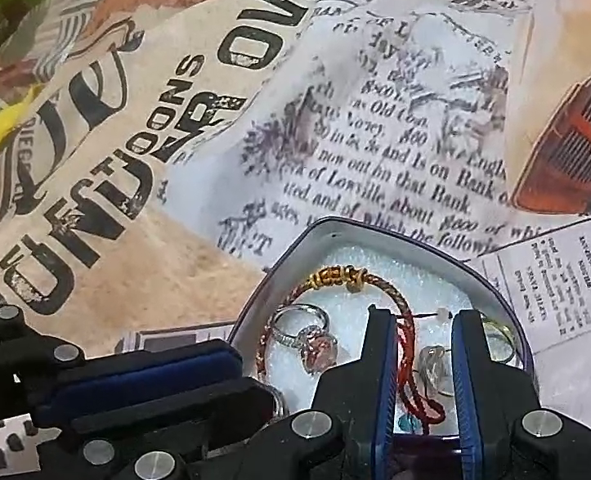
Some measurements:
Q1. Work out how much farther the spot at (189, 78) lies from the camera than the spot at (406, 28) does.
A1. 45 millimetres

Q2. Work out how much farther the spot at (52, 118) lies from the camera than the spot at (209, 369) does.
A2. 188 millimetres

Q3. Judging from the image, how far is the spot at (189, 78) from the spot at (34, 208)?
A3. 118 millimetres

